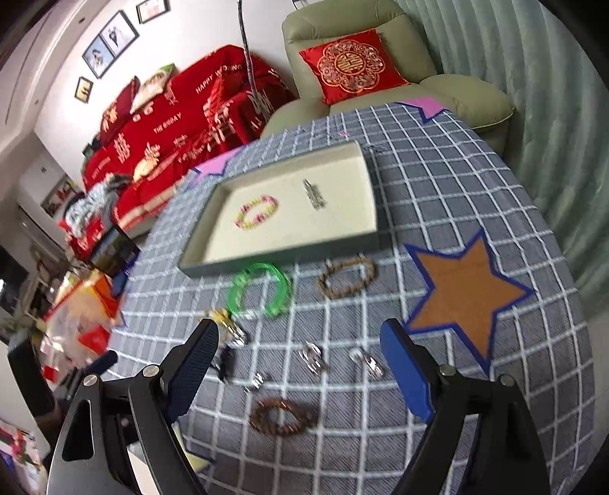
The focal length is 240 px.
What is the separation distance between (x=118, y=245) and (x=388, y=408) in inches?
34.58

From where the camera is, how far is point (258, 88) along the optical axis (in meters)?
1.114

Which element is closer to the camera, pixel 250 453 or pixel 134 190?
pixel 250 453

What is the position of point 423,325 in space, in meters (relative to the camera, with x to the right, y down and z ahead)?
(0.110, 0.070, 0.190)

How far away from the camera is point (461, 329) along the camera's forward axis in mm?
172

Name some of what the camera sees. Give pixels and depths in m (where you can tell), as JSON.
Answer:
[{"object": "green bangle", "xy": [260, 291]}, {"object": "tan braided bracelet", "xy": [346, 281]}, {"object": "silver clip", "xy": [314, 194], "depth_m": 0.352}, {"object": "pink-yellow bead bracelet", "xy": [257, 212]}, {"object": "curtain", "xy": [554, 94]}, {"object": "dark brown bead bracelet", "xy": [283, 416]}]

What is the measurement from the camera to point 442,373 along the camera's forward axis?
6.7cm

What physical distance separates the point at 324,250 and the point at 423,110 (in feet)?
1.450

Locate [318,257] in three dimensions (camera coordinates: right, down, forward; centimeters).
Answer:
(1.6, 1.2, 27.3)

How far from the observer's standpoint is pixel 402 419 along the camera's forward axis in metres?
0.146

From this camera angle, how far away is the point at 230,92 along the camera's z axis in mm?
1011

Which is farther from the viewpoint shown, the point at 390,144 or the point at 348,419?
the point at 390,144

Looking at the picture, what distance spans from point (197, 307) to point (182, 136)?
1693 millimetres

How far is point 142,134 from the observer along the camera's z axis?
1493 millimetres

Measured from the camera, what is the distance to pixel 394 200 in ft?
0.970

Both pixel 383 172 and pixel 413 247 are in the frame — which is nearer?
pixel 413 247

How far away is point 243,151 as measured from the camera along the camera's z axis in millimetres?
601

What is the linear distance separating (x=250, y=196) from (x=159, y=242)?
253 mm
